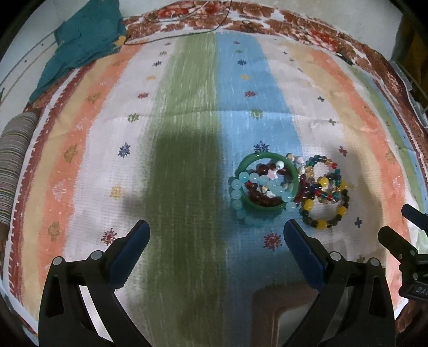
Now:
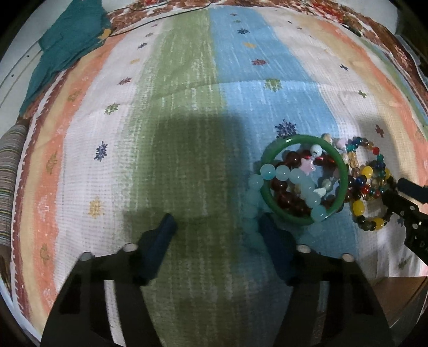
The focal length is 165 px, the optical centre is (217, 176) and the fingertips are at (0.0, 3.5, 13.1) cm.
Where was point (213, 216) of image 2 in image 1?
[205, 201]
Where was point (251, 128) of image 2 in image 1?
[236, 146]
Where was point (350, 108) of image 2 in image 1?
[316, 133]
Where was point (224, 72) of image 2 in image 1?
[222, 101]
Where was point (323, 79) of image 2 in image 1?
[298, 110]
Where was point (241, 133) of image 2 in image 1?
[229, 149]
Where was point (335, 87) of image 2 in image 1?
[307, 116]
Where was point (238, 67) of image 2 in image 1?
[233, 97]
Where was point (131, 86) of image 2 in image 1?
[149, 101]
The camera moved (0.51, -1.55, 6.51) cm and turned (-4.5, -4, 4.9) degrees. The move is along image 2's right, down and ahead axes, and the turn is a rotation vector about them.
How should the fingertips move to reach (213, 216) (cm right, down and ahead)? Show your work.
Same point in image 1: (205, 201)
Lens distortion: small
Corrected for the turn = (205, 201) rotated by (4.5, 4, -4.9) degrees = (218, 188)
Disparity in y = 188 - 216 = -28 px
Pixels from centre = 188 - 176 = 12 px
Depth = (focal length · move down - pixels from centre · move ahead) / disparity = (165 · (-1.55) - 12 · 6.51) / (-28) = (-255.75 - 78.12) / (-28) = -333.87 / (-28) = 11.9 cm
Right of the camera = (x - centre x) · depth / focal length = (213 - 217) · 11.9 / 165 = -0.3 cm
Down from the camera = (y - centre y) · depth / focal length = (216 - 176) · 11.9 / 165 = 2.9 cm
Offset = (right, down, depth) - fingertips = (-0.3, 2.9, 11.9) - (0.0, 3.5, 13.1) = (-0.3, -0.6, -1.2) cm
Is that point where the fingertips would close? yes
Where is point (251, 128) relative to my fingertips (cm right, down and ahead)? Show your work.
Same point in image 1: (236, 146)
Lens distortion: small
Corrected for the turn = (236, 146) rotated by (4.5, 4, -4.9) degrees = (245, 130)
Disparity in x = 245 - 251 = -6 px, too small to triangulate
Depth ≈ 14.1 cm
Right of the camera ≈ 3.1 cm
Down from the camera ≈ -4.3 cm
Offset = (right, down, depth) - fingertips = (3.1, -4.3, 14.1) - (0.0, 3.5, 13.1) = (3.1, -7.8, 1.0) cm
Is that point where the fingertips would close? no
